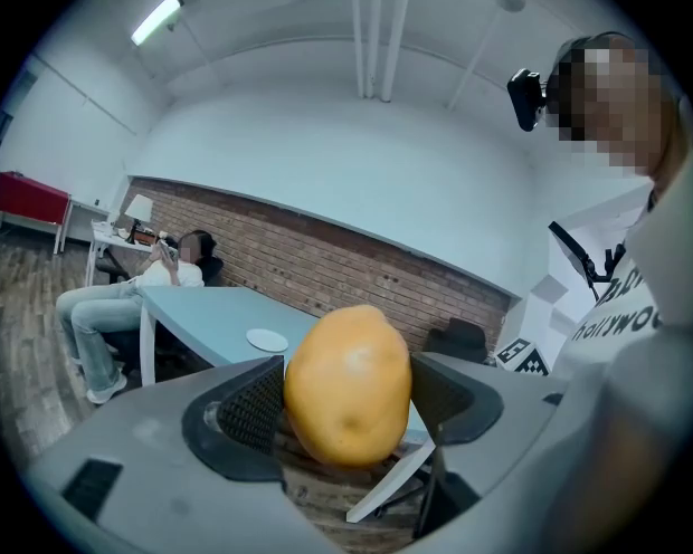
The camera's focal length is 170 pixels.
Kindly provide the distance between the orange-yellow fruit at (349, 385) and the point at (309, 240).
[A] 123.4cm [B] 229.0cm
A

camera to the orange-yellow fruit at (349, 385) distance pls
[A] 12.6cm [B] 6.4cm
B

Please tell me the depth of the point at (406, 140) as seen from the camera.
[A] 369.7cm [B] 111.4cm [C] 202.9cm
B

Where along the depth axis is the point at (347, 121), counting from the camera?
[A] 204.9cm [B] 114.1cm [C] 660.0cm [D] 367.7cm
B

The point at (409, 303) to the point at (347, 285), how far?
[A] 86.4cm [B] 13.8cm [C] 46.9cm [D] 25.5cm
C

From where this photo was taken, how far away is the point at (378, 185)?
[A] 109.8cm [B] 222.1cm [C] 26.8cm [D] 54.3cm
A

